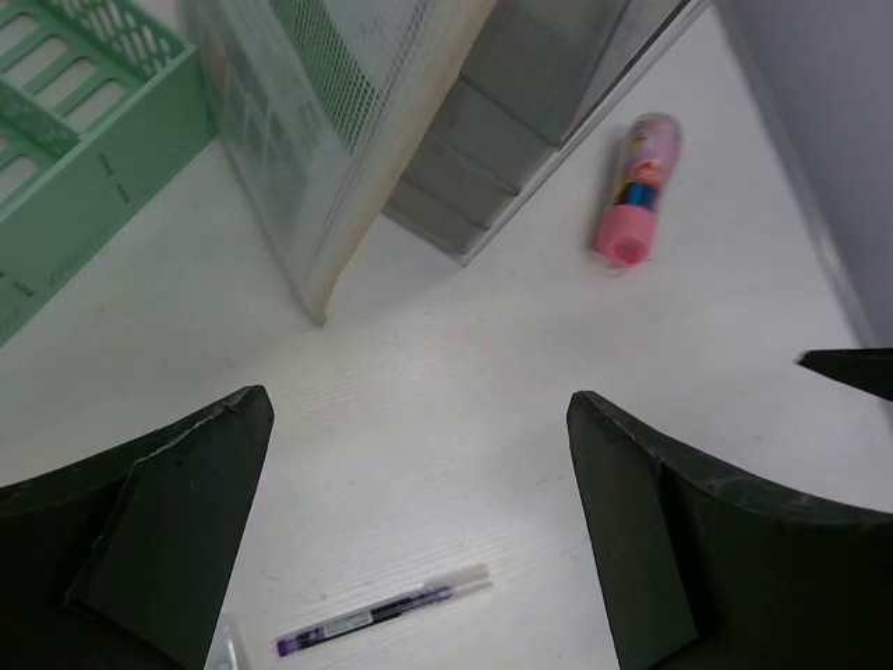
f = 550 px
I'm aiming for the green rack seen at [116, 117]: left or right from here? For the green rack seen at [116, 117], it's left.
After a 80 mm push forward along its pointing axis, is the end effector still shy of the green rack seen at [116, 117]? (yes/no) Yes
